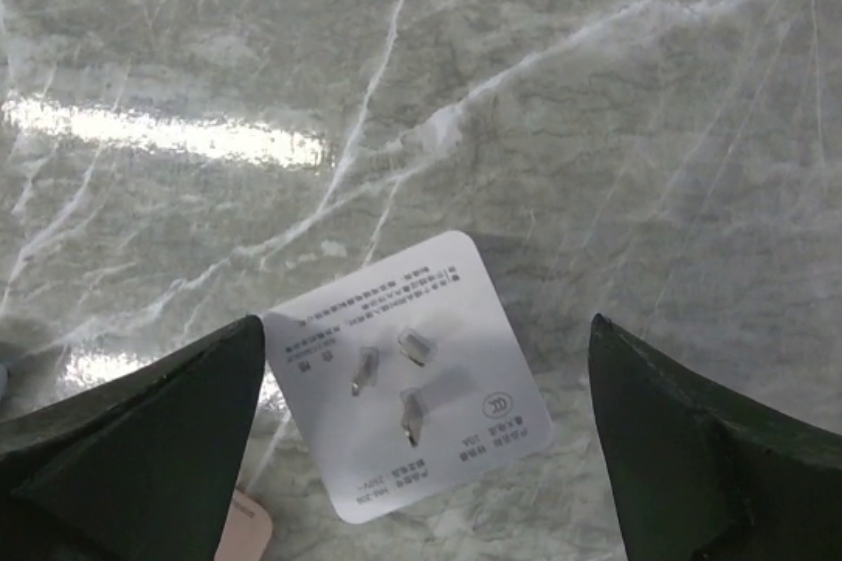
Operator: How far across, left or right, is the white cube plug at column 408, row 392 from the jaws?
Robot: left by 0.3 centimetres
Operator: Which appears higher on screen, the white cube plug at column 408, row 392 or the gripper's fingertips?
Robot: the gripper's fingertips
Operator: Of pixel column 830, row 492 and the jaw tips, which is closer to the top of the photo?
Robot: the jaw tips
